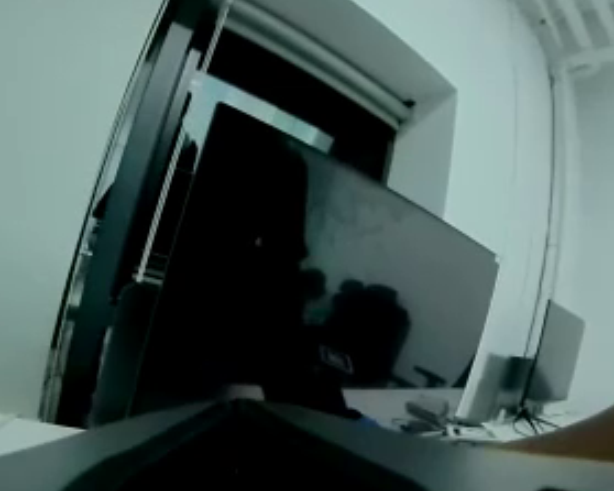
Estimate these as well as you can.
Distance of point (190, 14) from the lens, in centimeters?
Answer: Close to 71.6 cm.
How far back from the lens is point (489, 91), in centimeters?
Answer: 116.2 cm.
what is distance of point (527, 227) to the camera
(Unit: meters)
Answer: 1.412 m.
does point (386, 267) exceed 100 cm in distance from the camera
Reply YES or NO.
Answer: NO.
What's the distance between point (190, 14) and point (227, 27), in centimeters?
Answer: Around 10.5 cm, point to point.
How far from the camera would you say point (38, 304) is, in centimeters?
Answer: Maybe 49.4 cm.
